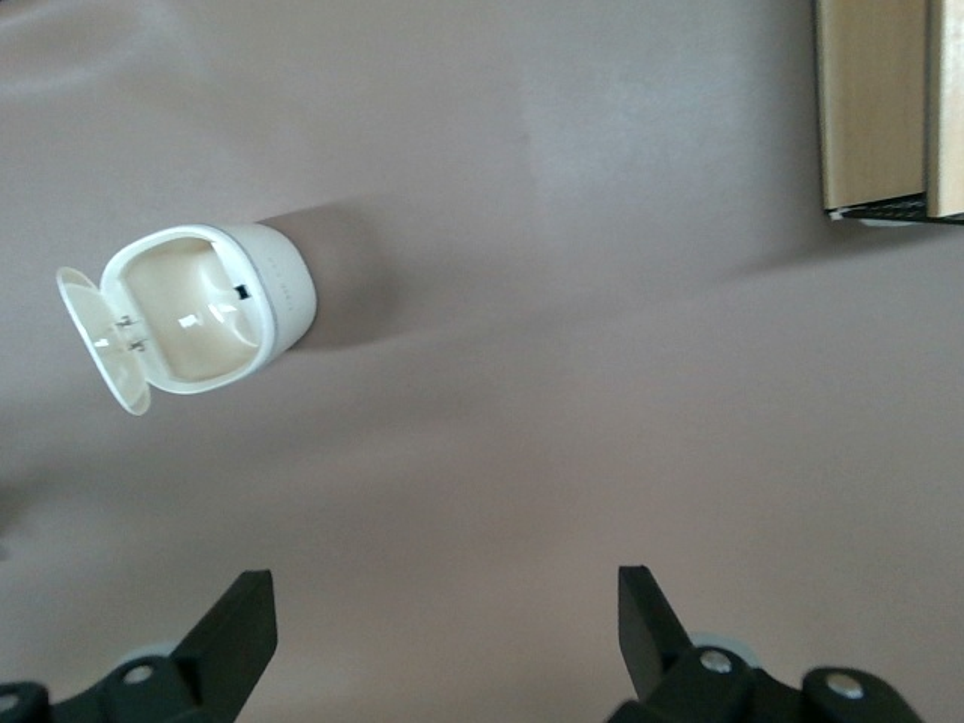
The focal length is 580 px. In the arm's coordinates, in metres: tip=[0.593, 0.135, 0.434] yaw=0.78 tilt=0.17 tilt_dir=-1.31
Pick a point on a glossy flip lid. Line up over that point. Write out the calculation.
Glossy flip lid: at (95, 320)
Going straight down, the gripper lands at: (518, 294)
Offset right in the picture: about -0.298 m
Offset up in the picture: about 0.014 m, after correcting for the viewing angle (in raw pixels, the point is below the landing spot)
Picture right, in the arm's axes = (cos(yaw), sin(yaw)) = (cos(0.78), sin(0.78)) = (0.711, 0.703)
Picture up, in the arm's axes = (-sin(yaw), cos(yaw)) = (-0.703, 0.711)
Move = offset right * picture right + offset up * picture up = -0.298 * (0.711, 0.703) + 0.014 * (-0.703, 0.711) = (-0.222, -0.200) m
Goal = tip + move = (0.593, 0.135) + (-0.222, -0.200) = (0.371, -0.065) m
Length of the move = sqrt((-0.222)^2 + (-0.200)^2) = 0.299 m
Lined up already (within 0.02 m)? 0.299 >= 0.02, so no
